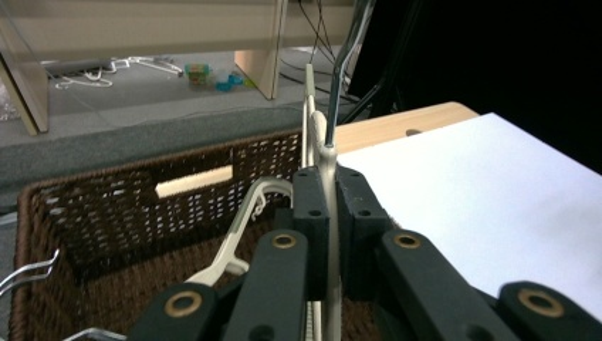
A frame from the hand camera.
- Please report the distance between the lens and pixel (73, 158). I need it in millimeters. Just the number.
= 1295
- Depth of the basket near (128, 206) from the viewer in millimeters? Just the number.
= 289
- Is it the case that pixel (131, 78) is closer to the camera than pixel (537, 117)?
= nope
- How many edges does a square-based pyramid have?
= Eight edges
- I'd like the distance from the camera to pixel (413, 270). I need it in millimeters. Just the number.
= 61
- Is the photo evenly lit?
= No, the upper right is almost black while the white surface on the right is bright.
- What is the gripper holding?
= It is holding a pale plastic hanger with a metal hook between its black fingers.
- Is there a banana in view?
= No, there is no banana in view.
